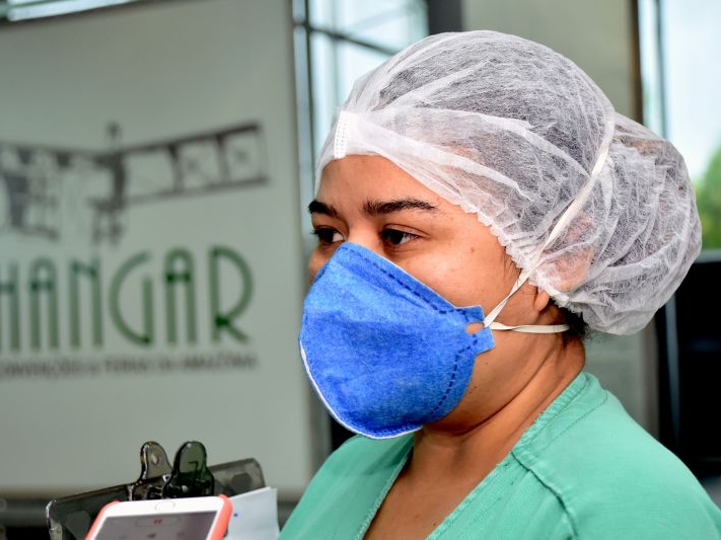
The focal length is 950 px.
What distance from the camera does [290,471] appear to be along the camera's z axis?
319 centimetres

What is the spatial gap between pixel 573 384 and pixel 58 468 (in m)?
2.82

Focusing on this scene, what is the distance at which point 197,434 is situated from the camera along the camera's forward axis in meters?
3.31

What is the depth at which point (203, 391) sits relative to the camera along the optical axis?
3324mm

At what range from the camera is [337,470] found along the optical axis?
4.83 ft

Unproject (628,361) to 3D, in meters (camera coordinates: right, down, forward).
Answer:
(0.83, 0.28, 2.95)

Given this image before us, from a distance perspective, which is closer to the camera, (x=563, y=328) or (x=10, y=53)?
(x=563, y=328)

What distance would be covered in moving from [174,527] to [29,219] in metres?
2.76

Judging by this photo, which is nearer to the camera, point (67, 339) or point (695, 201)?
point (695, 201)

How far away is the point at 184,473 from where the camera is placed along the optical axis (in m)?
1.17

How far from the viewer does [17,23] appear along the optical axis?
11.9 feet

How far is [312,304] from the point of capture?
46.2 inches

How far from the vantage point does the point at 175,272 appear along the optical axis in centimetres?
334

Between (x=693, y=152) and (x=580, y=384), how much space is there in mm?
2667

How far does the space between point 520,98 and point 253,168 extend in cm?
215

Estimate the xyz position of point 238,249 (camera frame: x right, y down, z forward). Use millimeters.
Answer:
(-419, -70, 3257)

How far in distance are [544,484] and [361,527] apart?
0.33 meters

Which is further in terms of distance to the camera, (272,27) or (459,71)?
(272,27)

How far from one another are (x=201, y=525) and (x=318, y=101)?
2.28 meters

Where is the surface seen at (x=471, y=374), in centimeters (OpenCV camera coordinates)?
(13, 12, 112)

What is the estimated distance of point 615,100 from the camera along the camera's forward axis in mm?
2927
